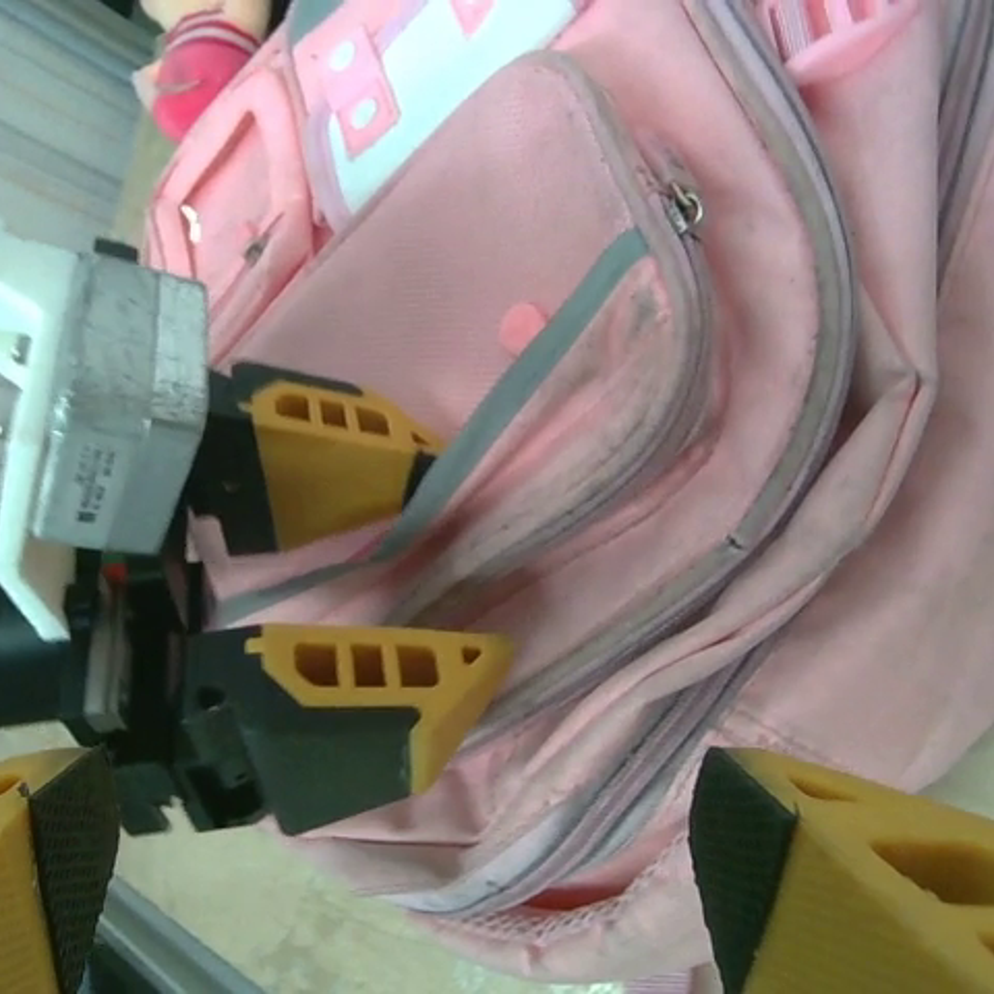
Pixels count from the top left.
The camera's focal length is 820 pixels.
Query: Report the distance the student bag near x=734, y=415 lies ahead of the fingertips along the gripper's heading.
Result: 10.8 cm
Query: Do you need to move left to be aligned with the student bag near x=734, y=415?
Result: no
